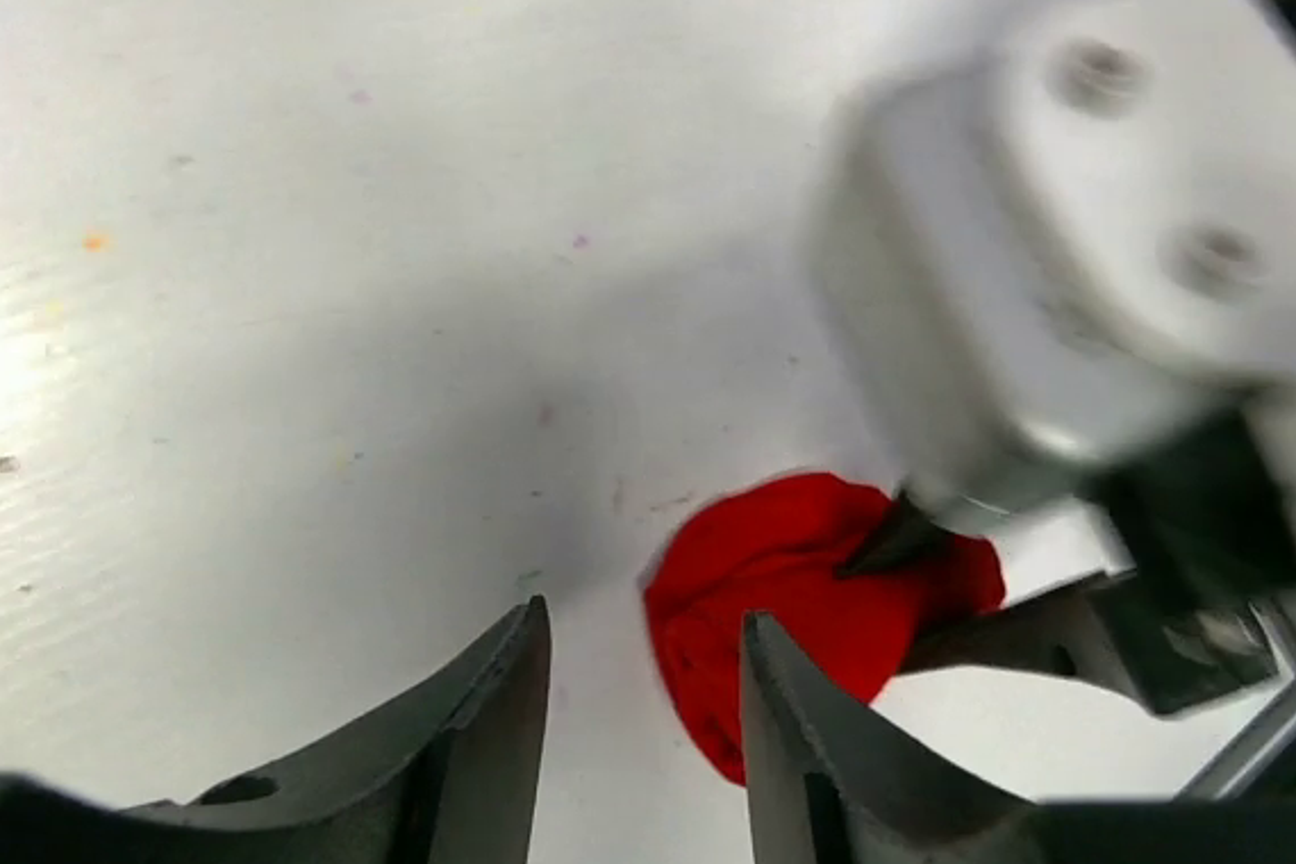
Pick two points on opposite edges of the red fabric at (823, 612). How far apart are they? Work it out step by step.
Actual span ≈ 6.0 cm
Edge pixels: (746, 493), (875, 693)
Span in pixels = √((875 − 746)² + (693 − 493)²) = 238 px
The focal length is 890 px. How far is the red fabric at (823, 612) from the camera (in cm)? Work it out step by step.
Depth = focal length × actual span ÷ span in pixels = 890 × 6.0 ÷ 238 = 22.4 cm
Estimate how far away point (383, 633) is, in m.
0.20
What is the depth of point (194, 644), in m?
0.18
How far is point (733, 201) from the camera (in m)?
0.23
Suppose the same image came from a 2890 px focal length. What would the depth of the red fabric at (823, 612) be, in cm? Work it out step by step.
Depth = focal length × actual span ÷ span in pixels = 2890 × 6.0 ÷ 238 = 72.9 cm
